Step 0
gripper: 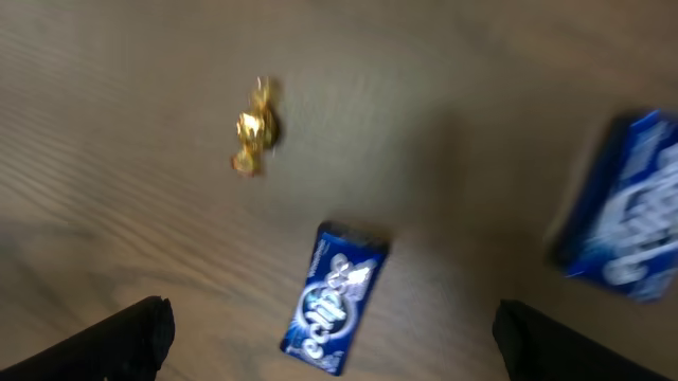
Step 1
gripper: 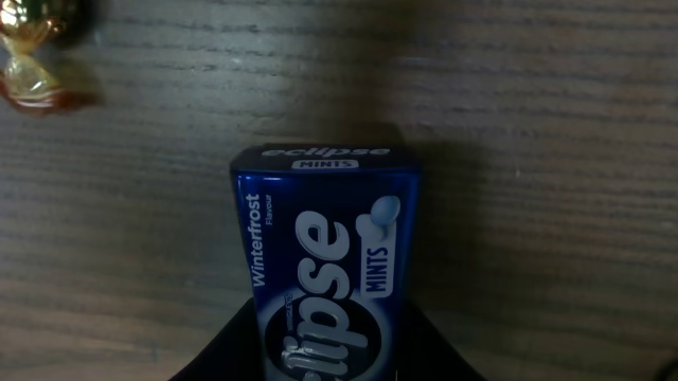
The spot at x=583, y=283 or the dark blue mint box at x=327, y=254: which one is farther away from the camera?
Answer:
That's the spot at x=583, y=283.
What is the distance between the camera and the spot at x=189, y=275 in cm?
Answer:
10.4 cm, roughly.
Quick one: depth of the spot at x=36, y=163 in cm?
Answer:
Approximately 9.5 cm.
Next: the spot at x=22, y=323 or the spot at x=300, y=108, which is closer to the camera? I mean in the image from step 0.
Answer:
The nearer one is the spot at x=300, y=108.
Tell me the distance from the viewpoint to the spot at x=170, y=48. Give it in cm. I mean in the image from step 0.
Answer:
20.5 cm.
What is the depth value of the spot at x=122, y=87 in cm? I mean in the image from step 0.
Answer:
Looks like 21.5 cm.
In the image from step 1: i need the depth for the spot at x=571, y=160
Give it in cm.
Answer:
8.8 cm, roughly.
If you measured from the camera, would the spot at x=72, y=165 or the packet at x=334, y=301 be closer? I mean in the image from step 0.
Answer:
The closer one is the packet at x=334, y=301.
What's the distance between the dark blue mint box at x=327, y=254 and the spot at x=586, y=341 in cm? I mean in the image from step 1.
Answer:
Somewhere around 9.0 cm.
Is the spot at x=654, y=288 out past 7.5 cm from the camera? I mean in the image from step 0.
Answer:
Yes
